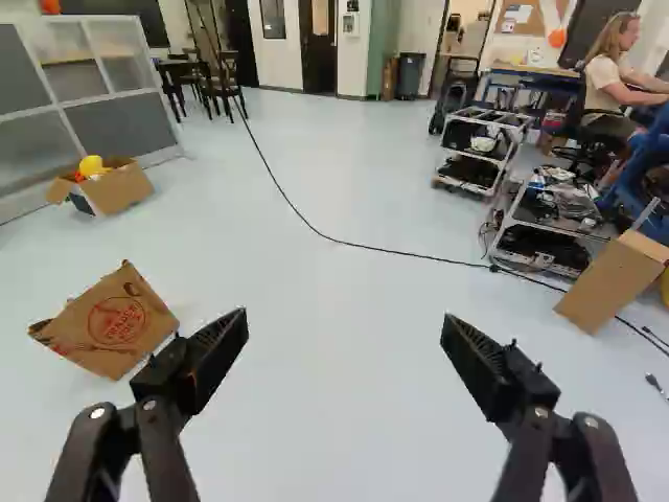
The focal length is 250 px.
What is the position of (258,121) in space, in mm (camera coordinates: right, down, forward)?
(-1480, -2421, 4320)

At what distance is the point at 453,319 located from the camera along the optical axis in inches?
6.67

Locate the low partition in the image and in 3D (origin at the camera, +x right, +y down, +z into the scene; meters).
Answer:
[120,114], at (-2.076, -1.366, 2.272)

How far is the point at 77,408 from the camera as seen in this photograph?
898 millimetres

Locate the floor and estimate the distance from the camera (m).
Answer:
(345, 429), 0.855 m

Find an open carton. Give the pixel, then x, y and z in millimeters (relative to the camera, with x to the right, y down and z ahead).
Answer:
(120, 190), at (-1742, -550, 1925)

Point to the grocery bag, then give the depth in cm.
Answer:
(83,333), 87.9 cm

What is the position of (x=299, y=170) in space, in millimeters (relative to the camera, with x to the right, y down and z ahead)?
(-475, -962, 2659)

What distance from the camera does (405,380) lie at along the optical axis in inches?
38.66

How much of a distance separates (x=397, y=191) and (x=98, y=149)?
2754 millimetres

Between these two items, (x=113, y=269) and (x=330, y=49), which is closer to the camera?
(x=113, y=269)

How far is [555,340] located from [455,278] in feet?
1.689

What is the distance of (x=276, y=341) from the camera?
1122 mm

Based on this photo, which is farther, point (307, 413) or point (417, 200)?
point (417, 200)

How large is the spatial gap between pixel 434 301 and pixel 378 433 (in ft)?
2.211

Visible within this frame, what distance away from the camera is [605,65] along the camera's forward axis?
1619mm

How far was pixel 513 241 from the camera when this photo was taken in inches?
56.18

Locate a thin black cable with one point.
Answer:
[361, 246]

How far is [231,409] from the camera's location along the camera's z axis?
0.907m

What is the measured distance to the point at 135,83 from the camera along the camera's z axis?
2.272 m

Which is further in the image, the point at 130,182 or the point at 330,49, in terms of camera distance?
the point at 330,49

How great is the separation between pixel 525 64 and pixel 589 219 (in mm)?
5167
